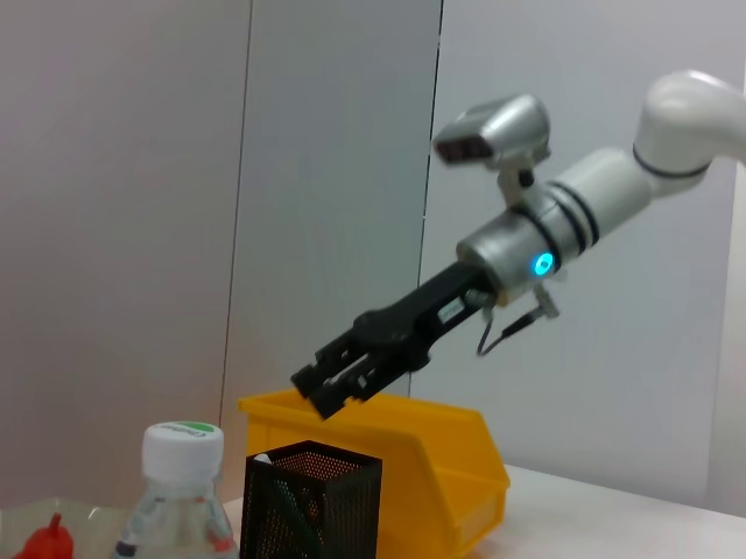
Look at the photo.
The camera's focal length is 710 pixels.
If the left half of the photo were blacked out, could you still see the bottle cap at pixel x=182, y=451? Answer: no
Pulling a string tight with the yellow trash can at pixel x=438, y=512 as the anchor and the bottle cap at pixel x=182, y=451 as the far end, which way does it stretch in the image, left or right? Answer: left
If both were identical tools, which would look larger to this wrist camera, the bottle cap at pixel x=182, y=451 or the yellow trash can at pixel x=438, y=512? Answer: the bottle cap
